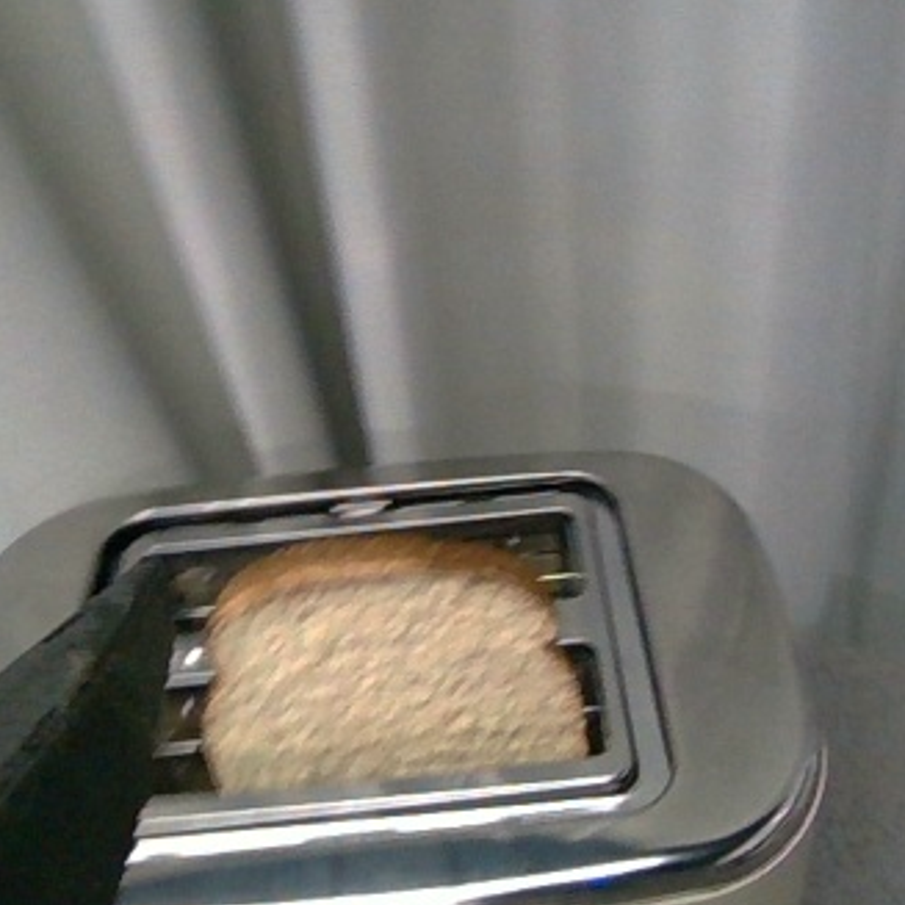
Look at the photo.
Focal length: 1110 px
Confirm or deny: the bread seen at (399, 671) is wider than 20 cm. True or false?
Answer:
False
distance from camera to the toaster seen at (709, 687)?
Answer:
The toaster seen at (709, 687) sits about 30.5 cm away.
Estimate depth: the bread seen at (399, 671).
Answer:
31.3 cm, roughly.
